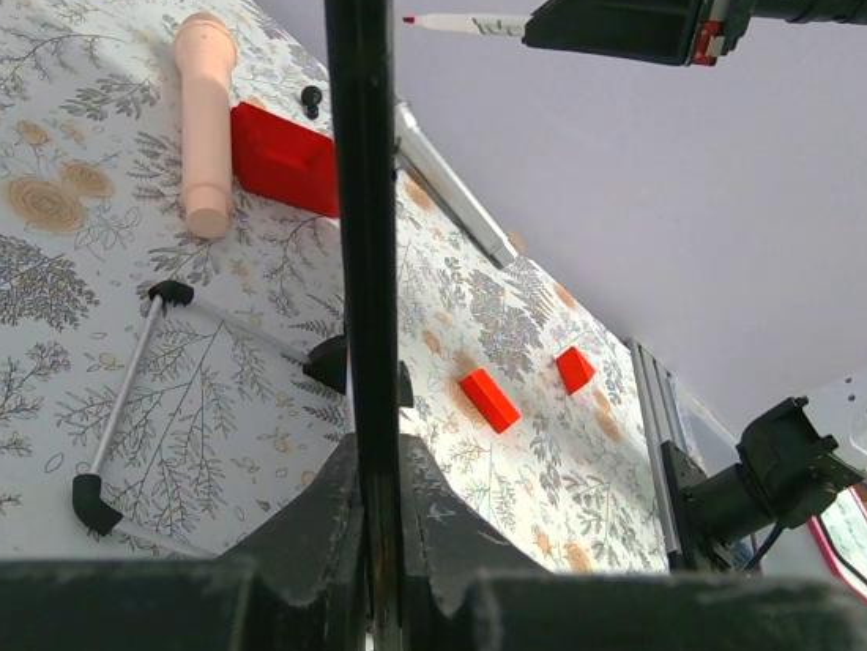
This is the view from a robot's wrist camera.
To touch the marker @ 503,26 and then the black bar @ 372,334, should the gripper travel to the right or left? left
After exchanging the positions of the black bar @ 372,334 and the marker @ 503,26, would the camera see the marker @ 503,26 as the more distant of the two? no
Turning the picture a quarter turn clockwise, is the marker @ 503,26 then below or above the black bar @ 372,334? below
